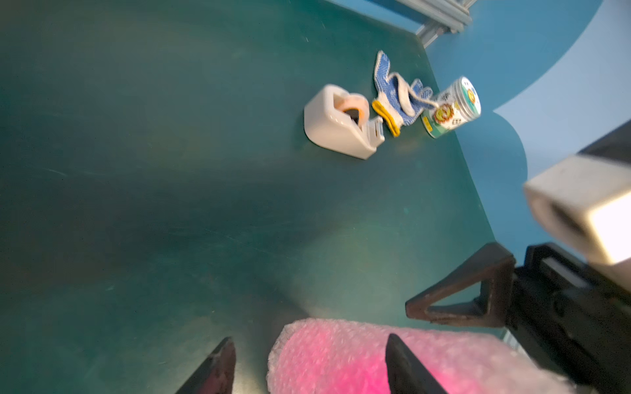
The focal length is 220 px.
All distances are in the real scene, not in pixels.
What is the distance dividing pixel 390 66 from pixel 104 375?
0.560m

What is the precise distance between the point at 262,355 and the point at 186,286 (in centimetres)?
9.2

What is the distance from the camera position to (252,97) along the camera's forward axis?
262 mm

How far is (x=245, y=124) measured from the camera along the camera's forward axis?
9.82 inches

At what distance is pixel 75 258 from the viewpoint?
0.157m

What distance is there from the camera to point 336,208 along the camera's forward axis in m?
0.291

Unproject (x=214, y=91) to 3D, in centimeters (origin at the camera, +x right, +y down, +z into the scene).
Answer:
(-10.6, -11.3, 23.9)

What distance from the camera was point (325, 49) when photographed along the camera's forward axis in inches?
13.68

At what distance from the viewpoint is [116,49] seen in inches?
7.84

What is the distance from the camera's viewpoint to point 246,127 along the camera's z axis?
0.249 m

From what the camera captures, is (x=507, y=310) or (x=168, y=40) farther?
(x=168, y=40)

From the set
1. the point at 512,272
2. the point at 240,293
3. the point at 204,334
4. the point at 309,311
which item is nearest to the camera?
the point at 512,272

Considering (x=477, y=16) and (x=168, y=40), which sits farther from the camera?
(x=477, y=16)

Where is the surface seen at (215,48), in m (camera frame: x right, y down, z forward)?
(-0.111, -0.164, 0.250)

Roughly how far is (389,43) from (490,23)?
262 millimetres

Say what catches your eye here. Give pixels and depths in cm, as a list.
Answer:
- beige tape dispenser (337, 131): 27.7 cm

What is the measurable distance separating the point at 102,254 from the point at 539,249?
32.0 cm

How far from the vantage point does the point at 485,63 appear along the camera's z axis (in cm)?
51.7
